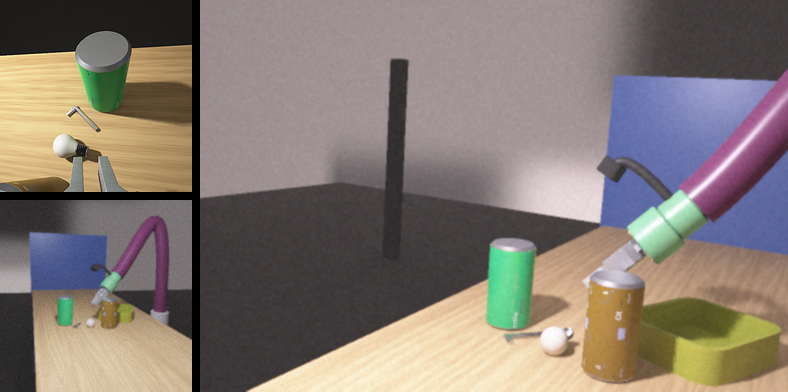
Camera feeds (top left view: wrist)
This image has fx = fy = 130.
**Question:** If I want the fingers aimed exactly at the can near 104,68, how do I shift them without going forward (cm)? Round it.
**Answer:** Move the gripper 2 cm to the right and 9 cm up.

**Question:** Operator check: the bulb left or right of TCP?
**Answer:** Left for the bulb.

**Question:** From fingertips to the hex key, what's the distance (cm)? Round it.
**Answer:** About 11 cm.

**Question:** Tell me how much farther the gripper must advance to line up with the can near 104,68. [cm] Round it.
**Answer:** Approx. 3 cm.

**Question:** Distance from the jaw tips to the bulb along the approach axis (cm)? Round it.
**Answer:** Roughly 6 cm.

